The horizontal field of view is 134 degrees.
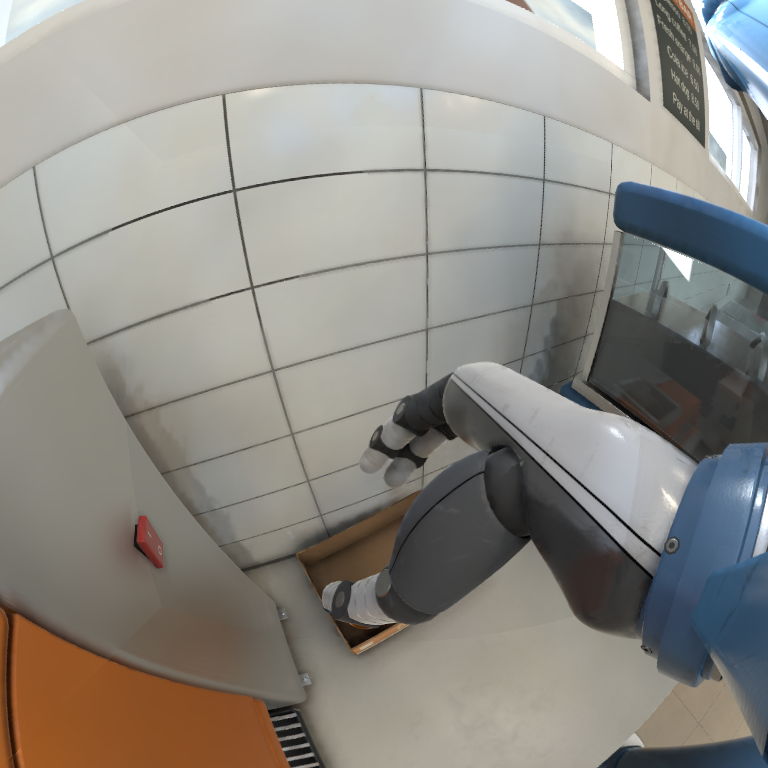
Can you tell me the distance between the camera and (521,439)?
0.096 metres

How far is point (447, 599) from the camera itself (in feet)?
0.335

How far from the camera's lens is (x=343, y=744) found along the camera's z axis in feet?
0.893

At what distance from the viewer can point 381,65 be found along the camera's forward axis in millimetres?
224

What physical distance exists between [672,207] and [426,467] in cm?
55.3

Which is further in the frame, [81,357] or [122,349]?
[122,349]

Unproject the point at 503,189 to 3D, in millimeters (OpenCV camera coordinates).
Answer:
(154, -250, 353)

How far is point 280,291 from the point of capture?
0.317m

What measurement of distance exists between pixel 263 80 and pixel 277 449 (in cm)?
43.2

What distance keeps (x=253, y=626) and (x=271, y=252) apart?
1.447ft

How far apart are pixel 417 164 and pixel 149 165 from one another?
0.270m

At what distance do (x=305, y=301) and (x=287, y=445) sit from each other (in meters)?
0.198

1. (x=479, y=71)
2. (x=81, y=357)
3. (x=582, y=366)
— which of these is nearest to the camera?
(x=81, y=357)

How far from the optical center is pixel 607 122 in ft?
1.141

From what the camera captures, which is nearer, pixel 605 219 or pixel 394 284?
pixel 394 284

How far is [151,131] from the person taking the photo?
0.176m

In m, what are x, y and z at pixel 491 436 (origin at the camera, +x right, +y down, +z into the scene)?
(0.039, 0.019, 0.113)

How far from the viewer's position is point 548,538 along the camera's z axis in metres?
0.075

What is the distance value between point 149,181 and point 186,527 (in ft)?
1.097

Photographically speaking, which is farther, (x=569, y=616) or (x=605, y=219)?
(x=605, y=219)

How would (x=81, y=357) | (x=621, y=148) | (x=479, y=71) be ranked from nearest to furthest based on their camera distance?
(x=81, y=357) → (x=479, y=71) → (x=621, y=148)

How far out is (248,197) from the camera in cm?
25.3

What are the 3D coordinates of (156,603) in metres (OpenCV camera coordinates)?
(-0.159, 0.154, 0.155)
